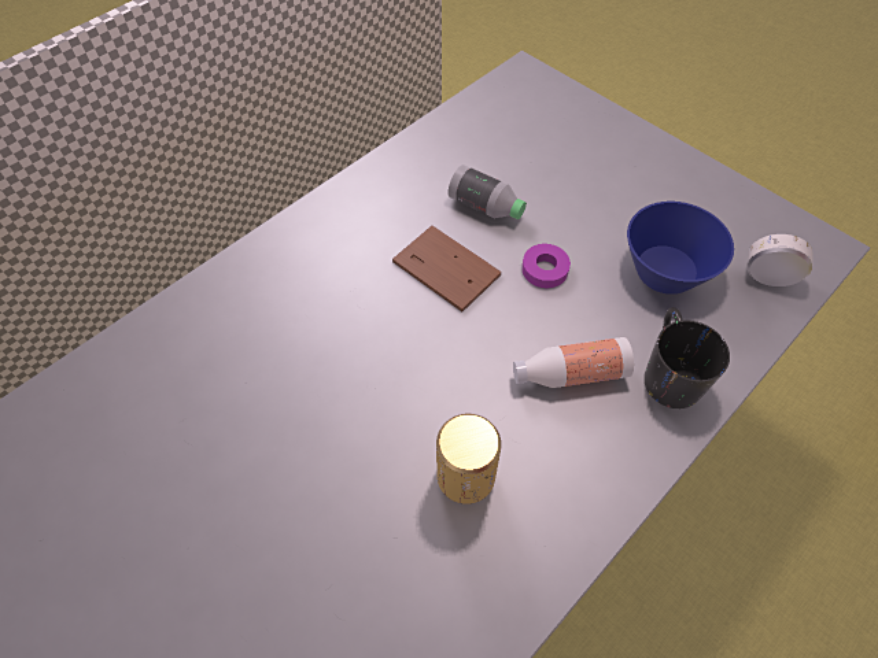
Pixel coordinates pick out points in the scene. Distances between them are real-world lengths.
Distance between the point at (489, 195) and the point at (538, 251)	118 mm
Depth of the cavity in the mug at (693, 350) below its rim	84 mm
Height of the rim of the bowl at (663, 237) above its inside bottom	67 mm
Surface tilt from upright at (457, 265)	90 degrees
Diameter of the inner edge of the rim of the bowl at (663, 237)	145 mm
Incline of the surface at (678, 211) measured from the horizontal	68 degrees
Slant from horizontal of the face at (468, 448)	0 degrees
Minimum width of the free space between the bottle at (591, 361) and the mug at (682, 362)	20 mm
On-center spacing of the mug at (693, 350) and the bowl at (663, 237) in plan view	197 mm
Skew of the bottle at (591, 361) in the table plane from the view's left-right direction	9 degrees
